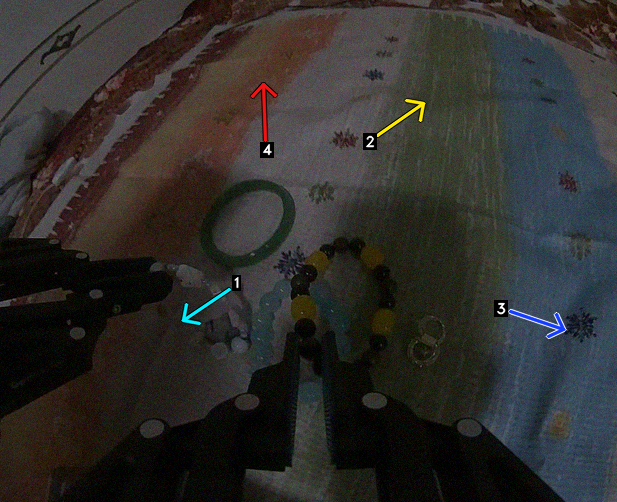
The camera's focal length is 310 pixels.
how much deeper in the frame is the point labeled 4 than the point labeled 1 Roughly 5.1in
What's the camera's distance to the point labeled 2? Roughly 9.7in
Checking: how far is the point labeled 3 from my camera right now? Roughly 5.0in
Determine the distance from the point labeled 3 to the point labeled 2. Roughly 8.7in
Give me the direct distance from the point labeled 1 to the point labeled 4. Roughly 10.9in
